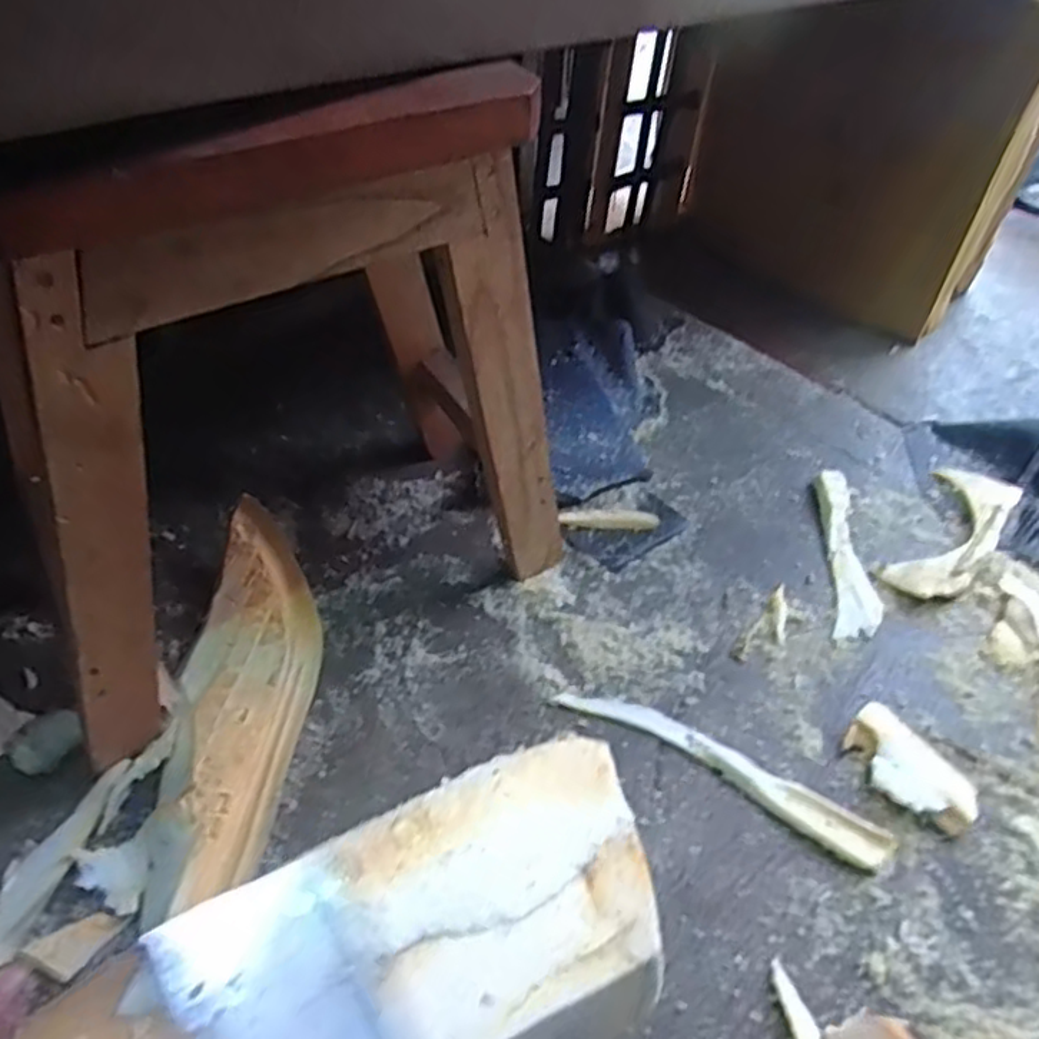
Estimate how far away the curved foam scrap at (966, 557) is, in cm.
89.4
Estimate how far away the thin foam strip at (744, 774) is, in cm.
70.7
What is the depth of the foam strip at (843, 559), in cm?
88.2
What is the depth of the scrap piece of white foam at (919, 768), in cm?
70.5
